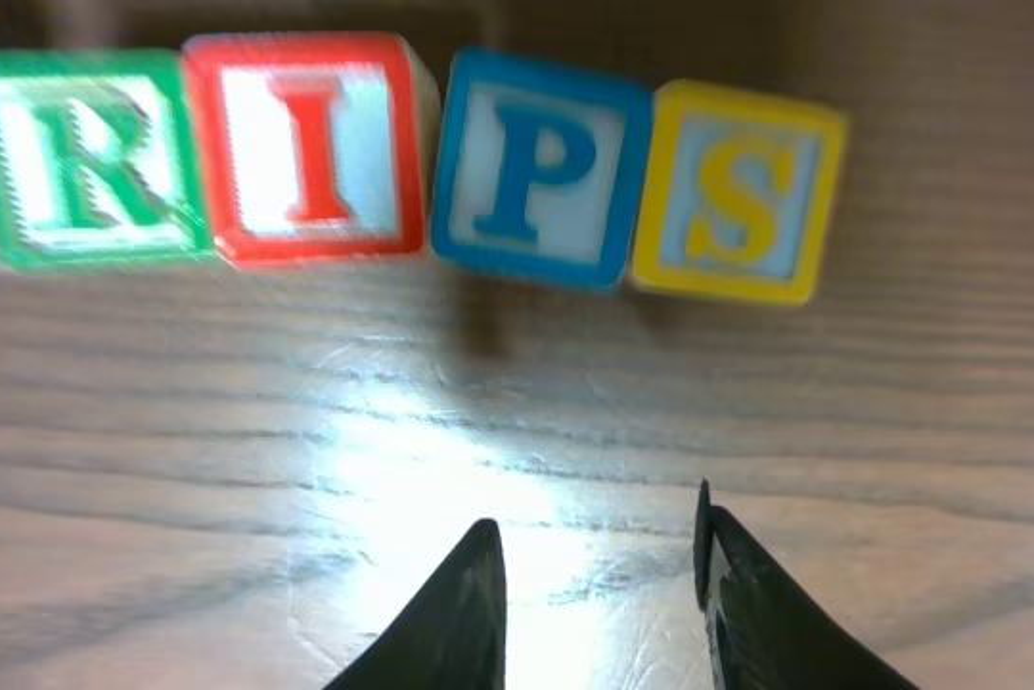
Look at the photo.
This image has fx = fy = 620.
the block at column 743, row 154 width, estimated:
2.9 cm
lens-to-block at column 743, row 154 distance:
9.3 cm
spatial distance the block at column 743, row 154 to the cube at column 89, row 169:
9.2 cm
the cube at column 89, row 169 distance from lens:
8.4 cm
